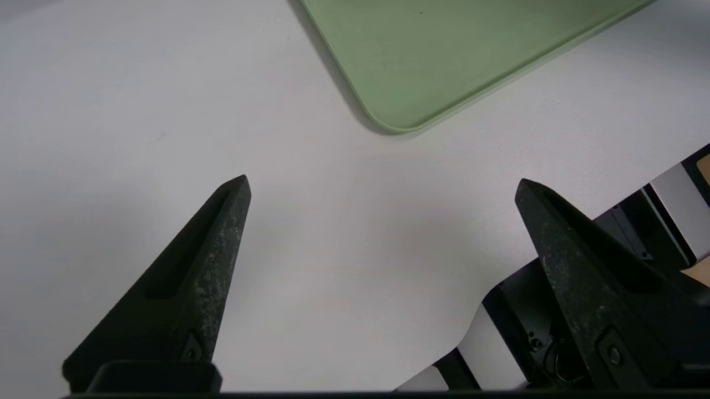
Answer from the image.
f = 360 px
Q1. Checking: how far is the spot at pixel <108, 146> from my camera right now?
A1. 26.5 cm

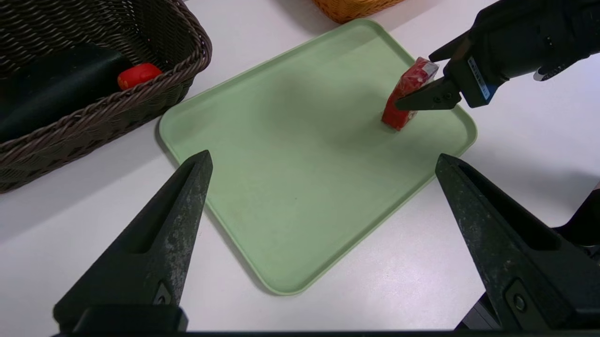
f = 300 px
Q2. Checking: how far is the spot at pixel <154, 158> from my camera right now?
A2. 35.7 cm

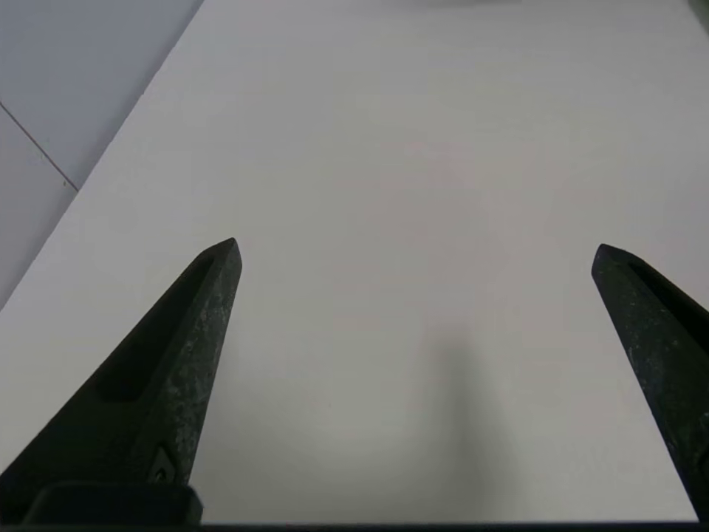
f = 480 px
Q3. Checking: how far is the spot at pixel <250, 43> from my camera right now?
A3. 41.0 cm

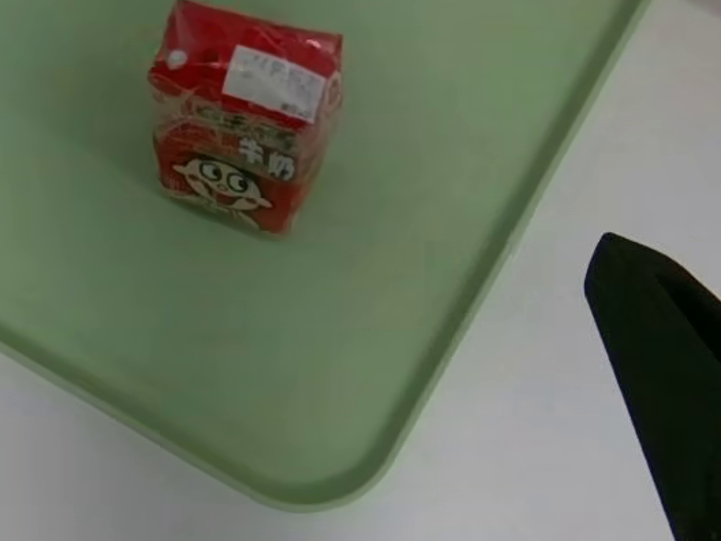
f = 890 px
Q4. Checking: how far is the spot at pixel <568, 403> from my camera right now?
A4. 32.6 cm

